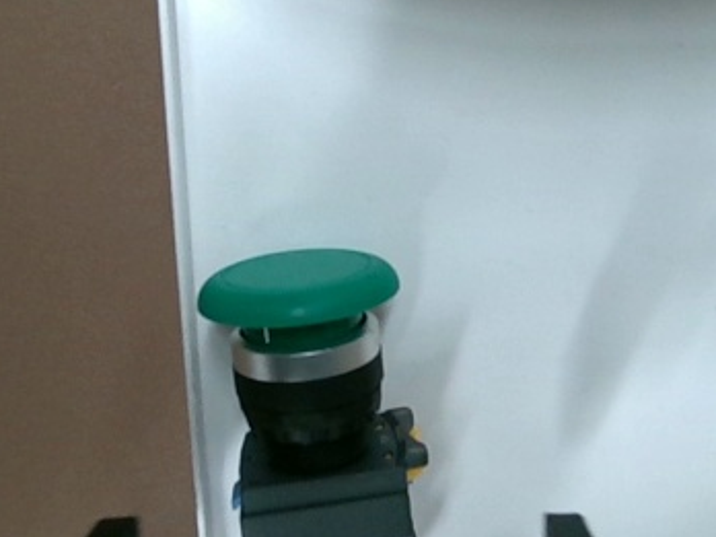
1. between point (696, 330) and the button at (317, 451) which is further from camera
Point (696, 330).
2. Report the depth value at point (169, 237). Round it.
Approximately 25 cm.
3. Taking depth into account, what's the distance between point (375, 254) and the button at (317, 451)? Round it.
Approximately 6 cm.
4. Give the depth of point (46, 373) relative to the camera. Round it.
Approximately 26 cm.
